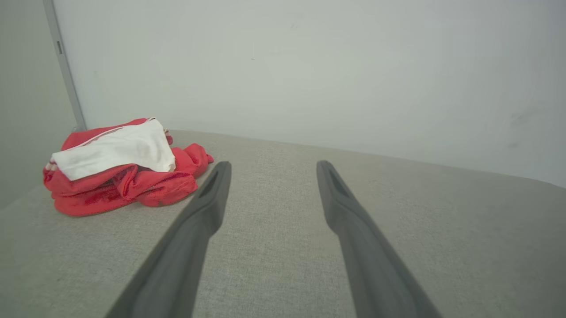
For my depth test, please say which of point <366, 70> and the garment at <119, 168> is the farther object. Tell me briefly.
Between point <366, 70> and the garment at <119, 168>, the more distant from the lens is point <366, 70>.
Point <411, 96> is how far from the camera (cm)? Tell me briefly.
Point <411, 96> has a depth from the camera of 62 cm.
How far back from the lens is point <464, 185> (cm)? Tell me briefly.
Looking through the camera, point <464, 185> is about 40 cm away.
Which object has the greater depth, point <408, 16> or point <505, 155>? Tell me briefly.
Comparing how far point <408, 16> and point <505, 155> are from the camera, the farther is point <505, 155>.
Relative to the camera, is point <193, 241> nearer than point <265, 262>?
Yes
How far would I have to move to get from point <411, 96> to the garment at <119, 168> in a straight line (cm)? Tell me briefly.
A straight line from point <411, 96> to the garment at <119, 168> would be 71 cm long.
